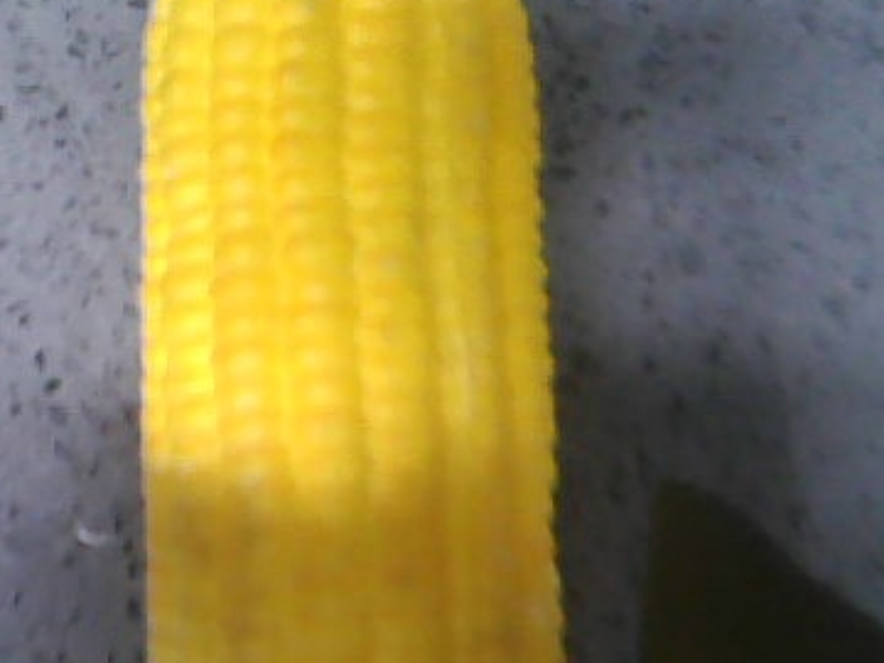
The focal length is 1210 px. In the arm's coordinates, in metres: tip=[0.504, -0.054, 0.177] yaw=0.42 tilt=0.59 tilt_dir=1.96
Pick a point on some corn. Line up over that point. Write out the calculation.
Corn: pixel (352, 394)
Spot straight below the gripper: (296, 616)
Gap right in the image: about 0.007 m
Gap up in the image: about 0.023 m
Image right, in the arm's axes = (cos(yaw), sin(yaw)) = (cos(0.42), sin(0.42)) = (0.913, 0.408)
Image up, in the arm's axes = (-sin(yaw), cos(yaw)) = (-0.408, 0.913)
Move = gap right * image right + gap up * image up = 0.007 * (0.913, 0.408) + 0.023 * (-0.408, 0.913) = (-0.003, 0.024) m
Goal = tip + move = (0.504, -0.054) + (-0.003, 0.024) = (0.501, -0.030) m
Length of the move = sqrt((-0.003)^2 + 0.024^2) = 0.024 m
Lined up already (within 0.02 m)? 0.024 >= 0.02, so no
